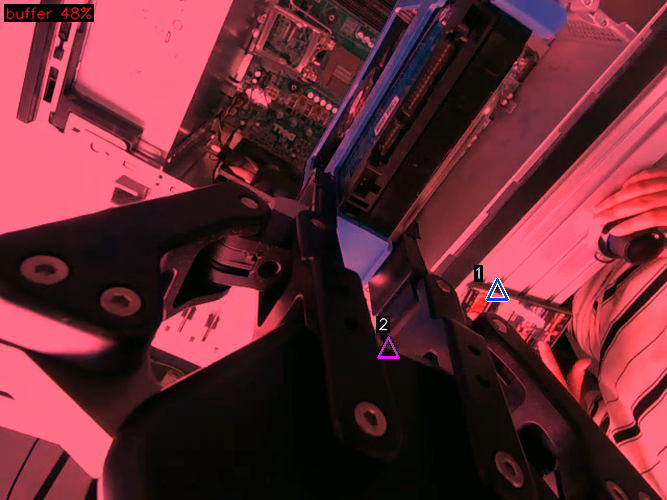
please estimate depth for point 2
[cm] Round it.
9 cm.
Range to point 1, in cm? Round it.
57 cm.
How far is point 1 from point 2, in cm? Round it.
52 cm.
